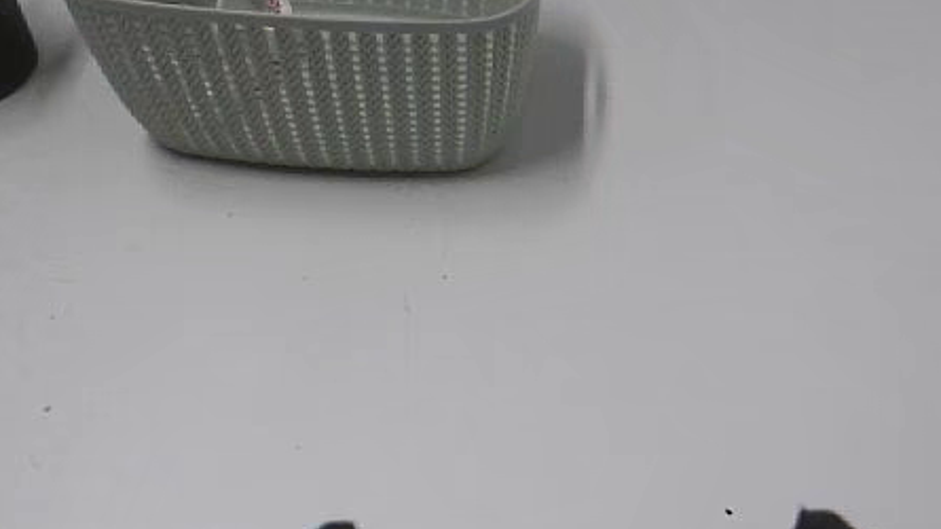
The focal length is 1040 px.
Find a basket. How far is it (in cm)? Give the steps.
Pixel: (318, 62)
Edge pixels: (85, 43), (533, 43)
Apparent size = 533 - 85 = 448 px
Real size ~ 18.8 cm
Distance from the camera = focal length * real size / apparent size = 1040 * 18.8 / 448 = 43.6 cm
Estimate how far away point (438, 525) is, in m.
0.379
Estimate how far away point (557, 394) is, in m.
0.417
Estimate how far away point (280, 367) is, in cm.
42.0
